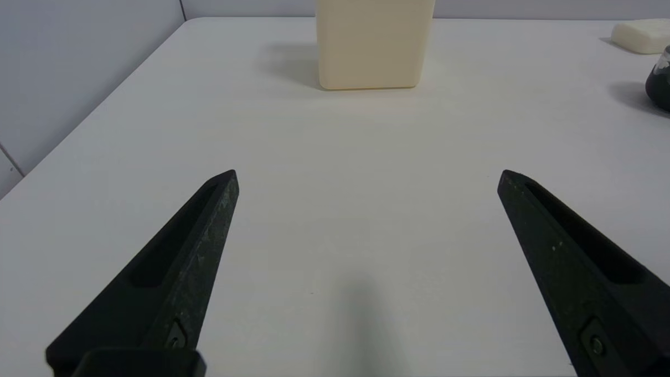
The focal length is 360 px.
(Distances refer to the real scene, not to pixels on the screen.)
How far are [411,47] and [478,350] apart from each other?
0.29 m

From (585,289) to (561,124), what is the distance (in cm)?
31.2

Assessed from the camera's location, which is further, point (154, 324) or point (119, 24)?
point (119, 24)

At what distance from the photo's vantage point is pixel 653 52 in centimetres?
46.2

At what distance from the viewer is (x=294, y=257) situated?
226 millimetres

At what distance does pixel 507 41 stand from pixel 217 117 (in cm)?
42.1

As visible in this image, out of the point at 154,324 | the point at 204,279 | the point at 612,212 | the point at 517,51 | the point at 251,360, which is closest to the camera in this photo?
the point at 154,324

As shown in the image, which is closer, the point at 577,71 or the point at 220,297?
the point at 220,297

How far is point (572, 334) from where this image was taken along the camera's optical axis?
0.08 metres

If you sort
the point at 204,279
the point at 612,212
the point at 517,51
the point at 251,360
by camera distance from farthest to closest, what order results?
the point at 517,51, the point at 612,212, the point at 251,360, the point at 204,279

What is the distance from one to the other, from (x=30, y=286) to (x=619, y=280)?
0.28 meters

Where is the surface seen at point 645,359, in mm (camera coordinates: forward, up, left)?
(64, -31, -57)

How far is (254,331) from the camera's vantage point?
7.47 inches

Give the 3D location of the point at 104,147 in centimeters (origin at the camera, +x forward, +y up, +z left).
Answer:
(31.3, 3.6, 20.3)

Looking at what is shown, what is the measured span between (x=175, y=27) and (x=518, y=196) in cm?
59.8

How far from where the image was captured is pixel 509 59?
17.74 inches

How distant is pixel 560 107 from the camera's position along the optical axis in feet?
1.18

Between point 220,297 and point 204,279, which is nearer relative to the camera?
point 204,279

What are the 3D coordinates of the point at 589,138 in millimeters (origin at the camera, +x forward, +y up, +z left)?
(318, 45, -231)

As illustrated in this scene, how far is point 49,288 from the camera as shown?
8.21 inches

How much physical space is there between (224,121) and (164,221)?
130mm

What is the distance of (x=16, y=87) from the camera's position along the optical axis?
0.28m

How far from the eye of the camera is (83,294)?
205 mm
